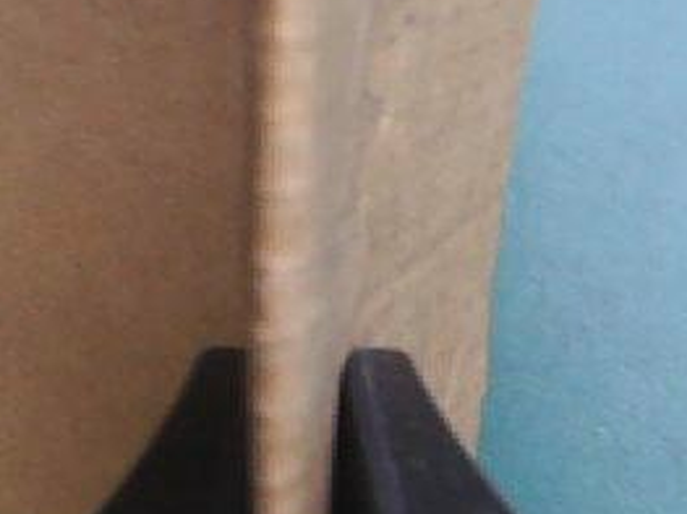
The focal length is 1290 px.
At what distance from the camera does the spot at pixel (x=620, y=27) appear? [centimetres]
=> 35.4 centimetres
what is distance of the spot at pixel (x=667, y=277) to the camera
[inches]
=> 13.7 inches
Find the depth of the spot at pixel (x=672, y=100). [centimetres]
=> 35.2 centimetres
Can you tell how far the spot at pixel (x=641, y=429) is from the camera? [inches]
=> 13.6 inches
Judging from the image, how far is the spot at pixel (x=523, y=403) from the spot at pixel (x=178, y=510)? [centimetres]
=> 26.4 centimetres
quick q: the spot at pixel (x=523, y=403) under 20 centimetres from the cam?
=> Nope
